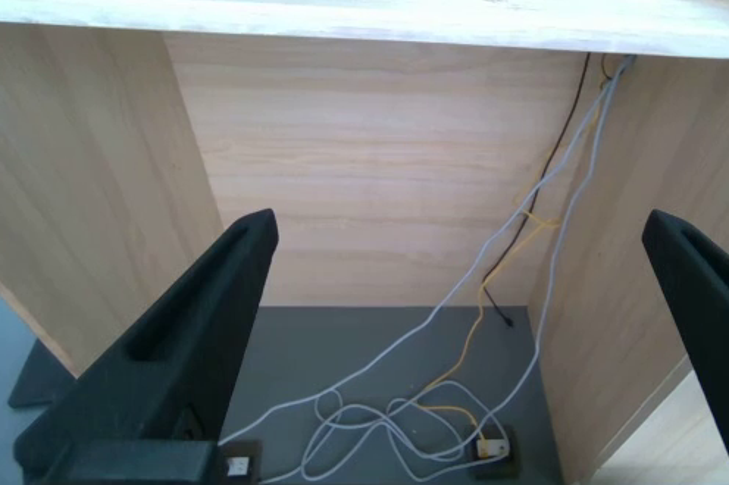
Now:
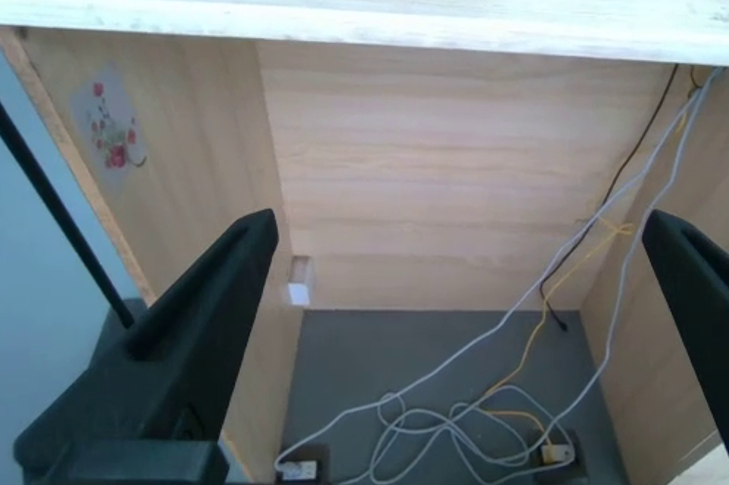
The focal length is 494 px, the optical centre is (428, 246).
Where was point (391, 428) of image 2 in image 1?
[326, 423]
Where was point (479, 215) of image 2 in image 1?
[412, 210]
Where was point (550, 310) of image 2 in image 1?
[493, 306]
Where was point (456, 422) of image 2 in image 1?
[392, 417]
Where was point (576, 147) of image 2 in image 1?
[501, 141]
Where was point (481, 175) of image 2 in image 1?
[409, 169]
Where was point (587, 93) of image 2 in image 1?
[504, 86]
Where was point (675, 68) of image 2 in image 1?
[587, 59]
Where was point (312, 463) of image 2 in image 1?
[244, 459]
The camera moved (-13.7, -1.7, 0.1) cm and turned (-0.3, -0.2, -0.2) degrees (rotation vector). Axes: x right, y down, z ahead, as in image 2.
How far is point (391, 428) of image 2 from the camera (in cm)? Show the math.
In image 1: (326, 423)
Lens distortion: small
With the camera's turn undone = (326, 423) rotated by (0.3, 0.2, 0.2) degrees = (327, 420)
Parallax in x = 327 - 391 = -64 px
Pixels from centre = 327 - 428 = -101 px
Depth = (focal length * move right - pixels from centre * move ahead) / parallax = (494 * (-13.7) - (-101) * 0.1) / (-64) = (-6767.8 - (-10.1)) / (-64) = -6757.7 / (-64) = 105.6 cm
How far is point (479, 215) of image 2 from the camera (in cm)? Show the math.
In image 1: (412, 210)
Lens distortion: small
With the camera's turn undone = (412, 210) rotated by (0.3, 0.2, 0.2) degrees = (414, 207)
Parallax in x = 414 - 479 = -65 px
Pixels from centre = 414 - 428 = -14 px
Depth = (focal length * move right - pixels from centre * move ahead) / parallax = (494 * (-13.7) - (-14) * 0.1) / (-65) = (-6767.8 - (-1.4)) / (-65) = -6766.4 / (-65) = 104.1 cm
